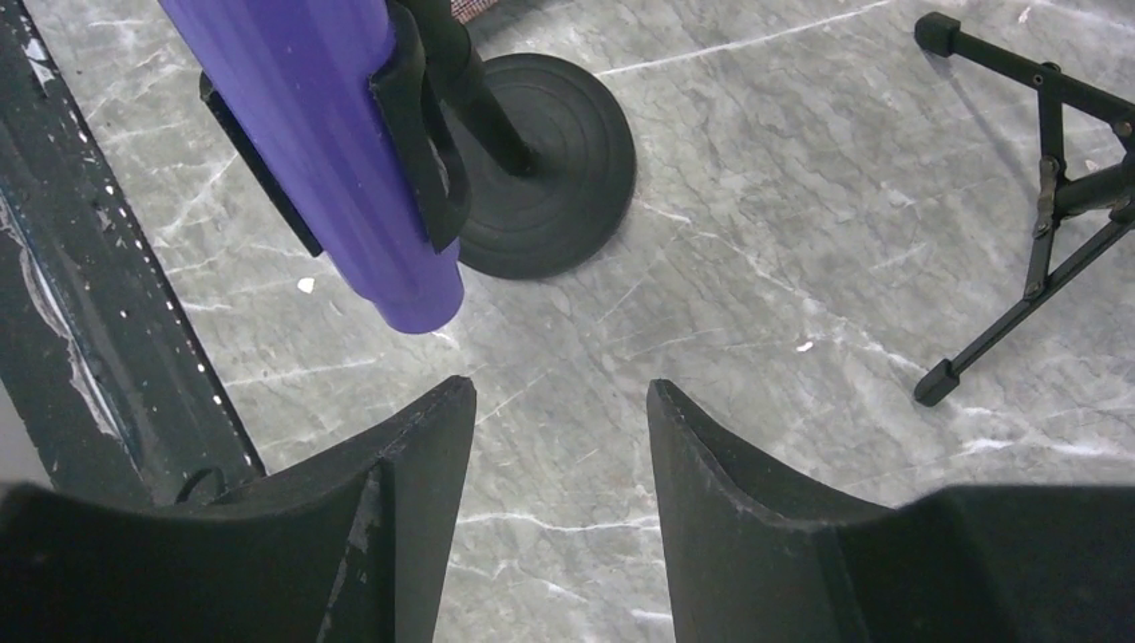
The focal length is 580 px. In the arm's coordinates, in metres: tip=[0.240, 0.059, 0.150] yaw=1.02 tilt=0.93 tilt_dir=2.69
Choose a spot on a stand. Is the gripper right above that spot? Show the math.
Stand: pixel (1100, 190)
Where the gripper would land: (609, 369)
Error right in the image: about 0.197 m
Error up in the image: about 0.071 m
Image right, in the arm's axes = (cos(yaw), sin(yaw)) = (cos(1.02), sin(1.02)) = (0.523, 0.852)
Image up, in the arm's axes = (-sin(yaw), cos(yaw)) = (-0.852, 0.523)
Move = error right * image right + error up * image up = 0.197 * (0.523, 0.852) + 0.071 * (-0.852, 0.523) = (0.043, 0.205) m
Target = tip + move = (0.240, 0.059) + (0.043, 0.205) = (0.283, 0.264) m
Distance to move = sqrt(0.043^2 + 0.205^2) = 0.209 m
Lined up (within 0.02 m)? 0.209 >= 0.02, so no
